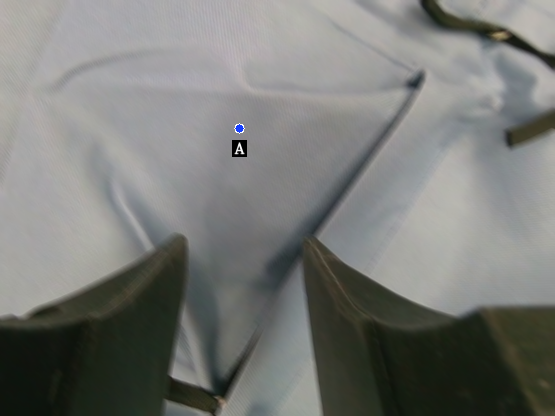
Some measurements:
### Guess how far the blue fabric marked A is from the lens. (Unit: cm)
16.6 cm

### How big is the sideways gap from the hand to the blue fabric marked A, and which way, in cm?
left by 0.3 cm

